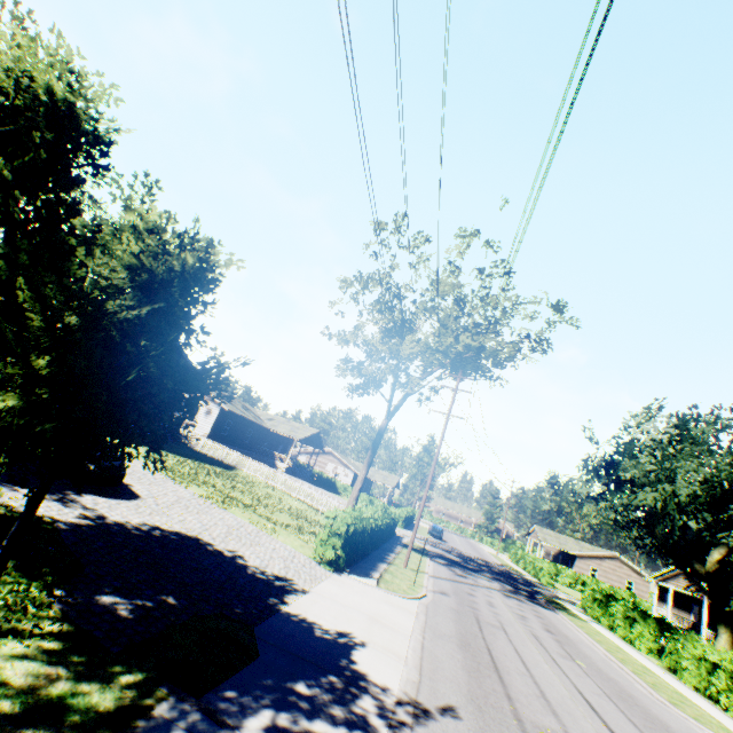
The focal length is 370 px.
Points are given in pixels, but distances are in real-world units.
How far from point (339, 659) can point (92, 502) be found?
7952mm

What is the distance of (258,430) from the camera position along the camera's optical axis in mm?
46094

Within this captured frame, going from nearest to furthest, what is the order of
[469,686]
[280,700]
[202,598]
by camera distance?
[280,700], [202,598], [469,686]

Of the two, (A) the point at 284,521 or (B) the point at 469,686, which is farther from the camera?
(A) the point at 284,521

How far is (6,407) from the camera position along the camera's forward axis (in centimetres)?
513

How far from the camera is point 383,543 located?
25922 mm

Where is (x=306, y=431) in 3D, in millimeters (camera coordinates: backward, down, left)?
(-48875, 8629, 8019)

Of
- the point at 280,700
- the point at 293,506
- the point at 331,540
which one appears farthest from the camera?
the point at 293,506

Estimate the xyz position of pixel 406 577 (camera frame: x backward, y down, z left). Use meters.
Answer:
(-17.62, 10.16, -1.90)

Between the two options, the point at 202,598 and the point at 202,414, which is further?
the point at 202,414

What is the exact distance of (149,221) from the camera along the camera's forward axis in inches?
249

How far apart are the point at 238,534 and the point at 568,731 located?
10870 millimetres

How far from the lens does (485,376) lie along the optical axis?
30.6 m

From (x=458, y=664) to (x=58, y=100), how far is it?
51.6 feet

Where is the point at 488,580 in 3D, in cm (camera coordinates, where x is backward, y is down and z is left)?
(-2788, 1625, -928)

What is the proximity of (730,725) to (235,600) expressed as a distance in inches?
721

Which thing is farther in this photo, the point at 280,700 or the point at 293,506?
the point at 293,506

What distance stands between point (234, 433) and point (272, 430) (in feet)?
18.6

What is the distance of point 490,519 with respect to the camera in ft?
259

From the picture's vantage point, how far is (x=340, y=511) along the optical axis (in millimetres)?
15391

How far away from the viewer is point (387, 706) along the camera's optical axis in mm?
6730

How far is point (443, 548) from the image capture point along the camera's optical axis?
129ft

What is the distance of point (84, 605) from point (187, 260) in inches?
235
